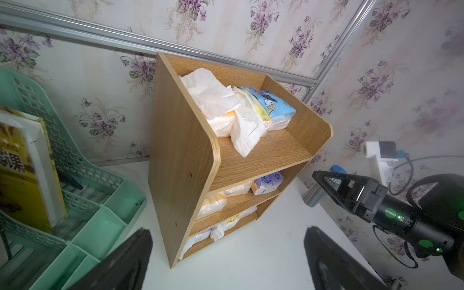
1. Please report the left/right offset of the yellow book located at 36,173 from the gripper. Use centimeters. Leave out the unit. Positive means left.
+35.0
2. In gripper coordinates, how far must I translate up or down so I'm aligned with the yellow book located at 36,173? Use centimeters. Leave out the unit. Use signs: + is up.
-9.1
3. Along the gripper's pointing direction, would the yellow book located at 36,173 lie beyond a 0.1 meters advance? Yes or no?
yes
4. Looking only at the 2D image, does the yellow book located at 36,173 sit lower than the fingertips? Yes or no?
no
